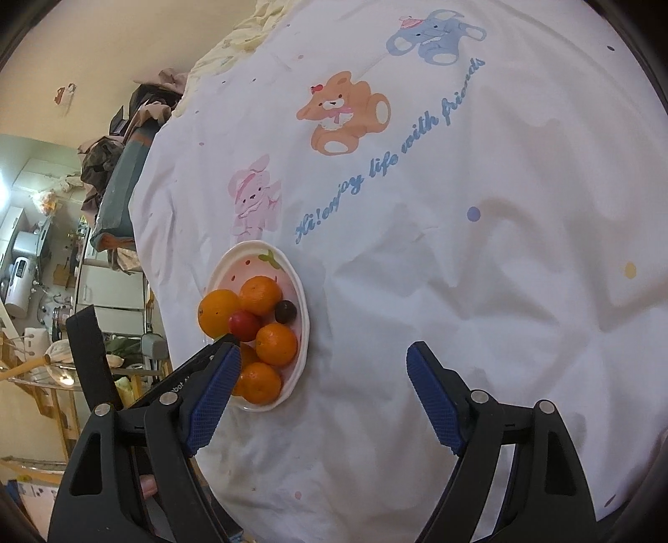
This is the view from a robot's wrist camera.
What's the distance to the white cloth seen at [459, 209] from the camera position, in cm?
16.3 centimetres
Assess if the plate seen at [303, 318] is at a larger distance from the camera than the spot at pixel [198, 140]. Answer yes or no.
No
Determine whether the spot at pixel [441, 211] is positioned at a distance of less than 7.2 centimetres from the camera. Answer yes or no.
No
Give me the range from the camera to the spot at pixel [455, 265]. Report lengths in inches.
6.5 inches
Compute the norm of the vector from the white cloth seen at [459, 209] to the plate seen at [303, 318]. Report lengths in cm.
15.7 centimetres
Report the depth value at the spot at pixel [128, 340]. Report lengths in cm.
181.1 centimetres
